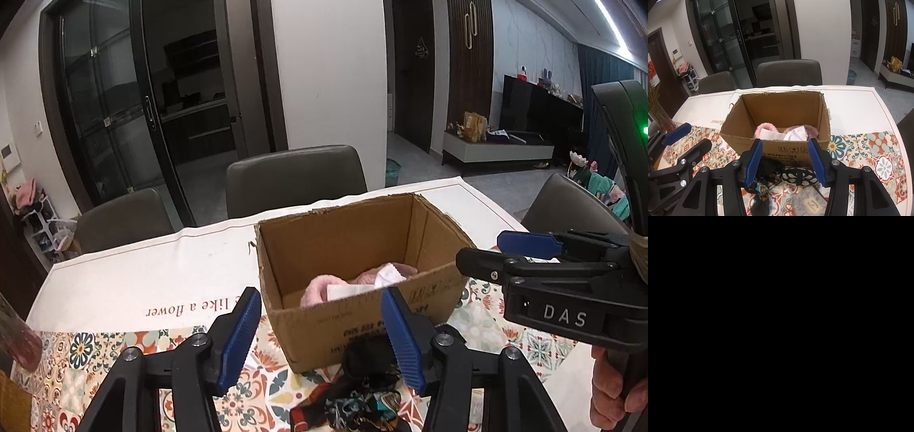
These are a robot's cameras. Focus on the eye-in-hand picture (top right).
### Between the spot at (766, 89) and the white cloth at (853, 106), what's the distance? A rough figure will do. Tell me briefly.
That's roughly 439mm.

### What's the depth of the white cloth at (853, 106) in this frame? A rough figure will do. Tell me briefly.
410mm or so.

### Between the open cardboard box at (783, 152) and the spot at (860, 83), how much farther out is the latter? A rough figure will do. Tell me briefly.
Estimated 1478mm.

